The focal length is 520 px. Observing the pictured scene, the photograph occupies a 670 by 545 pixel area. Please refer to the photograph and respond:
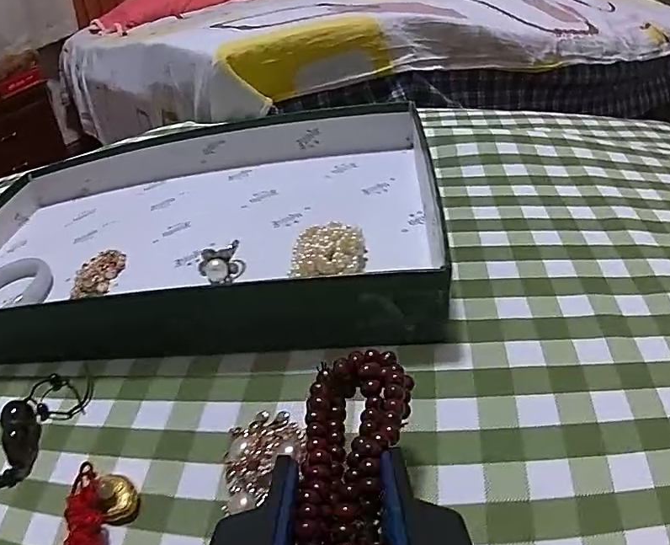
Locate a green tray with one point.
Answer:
(185, 327)

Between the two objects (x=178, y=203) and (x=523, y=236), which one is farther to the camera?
(x=178, y=203)

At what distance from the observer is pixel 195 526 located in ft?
0.47

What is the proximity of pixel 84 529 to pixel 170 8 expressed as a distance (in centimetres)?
215.0

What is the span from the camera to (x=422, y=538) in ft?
0.25

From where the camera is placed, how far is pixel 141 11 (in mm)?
1830

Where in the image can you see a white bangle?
[8,275]

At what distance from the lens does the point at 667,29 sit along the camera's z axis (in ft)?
3.15

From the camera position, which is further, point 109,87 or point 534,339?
point 109,87

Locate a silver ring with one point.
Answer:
[219,265]

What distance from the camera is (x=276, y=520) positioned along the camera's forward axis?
3.29 inches

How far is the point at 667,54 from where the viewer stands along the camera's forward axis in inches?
37.49

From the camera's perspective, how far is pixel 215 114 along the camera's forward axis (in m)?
0.57

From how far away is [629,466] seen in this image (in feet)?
0.46

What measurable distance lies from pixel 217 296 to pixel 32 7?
2.49m

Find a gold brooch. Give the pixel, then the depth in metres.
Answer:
(98, 274), 0.275 metres

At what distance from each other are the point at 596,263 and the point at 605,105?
86.7cm

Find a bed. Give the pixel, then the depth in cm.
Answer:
[396,36], 62.1 cm

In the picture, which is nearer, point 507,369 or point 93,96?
point 507,369

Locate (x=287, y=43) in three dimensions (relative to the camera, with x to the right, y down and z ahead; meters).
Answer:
(-0.055, -0.273, 0.568)

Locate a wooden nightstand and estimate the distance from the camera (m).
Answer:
(4,125), 1.795 m

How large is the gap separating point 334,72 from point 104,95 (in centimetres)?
87.9

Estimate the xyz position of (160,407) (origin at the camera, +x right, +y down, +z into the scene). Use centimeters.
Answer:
(-6.9, 5.2, 19.1)
